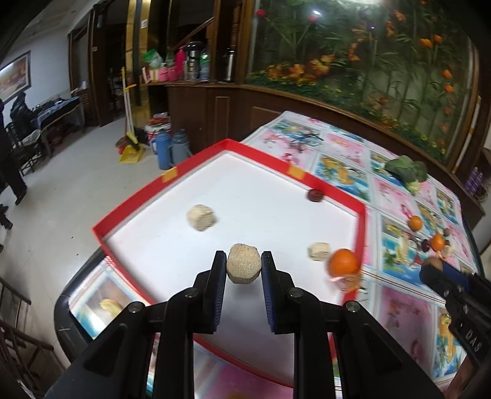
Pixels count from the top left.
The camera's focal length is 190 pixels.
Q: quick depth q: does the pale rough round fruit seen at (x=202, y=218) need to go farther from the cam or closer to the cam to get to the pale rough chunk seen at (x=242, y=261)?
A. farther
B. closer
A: B. closer
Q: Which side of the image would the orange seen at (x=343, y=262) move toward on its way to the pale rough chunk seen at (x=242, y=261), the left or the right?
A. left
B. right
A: A. left
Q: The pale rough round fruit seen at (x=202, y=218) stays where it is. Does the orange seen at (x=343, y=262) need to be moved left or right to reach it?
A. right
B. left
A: B. left
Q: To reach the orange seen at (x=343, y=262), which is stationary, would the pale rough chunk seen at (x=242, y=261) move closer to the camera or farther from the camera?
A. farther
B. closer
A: A. farther
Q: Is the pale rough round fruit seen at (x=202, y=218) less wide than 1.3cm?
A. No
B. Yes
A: A. No
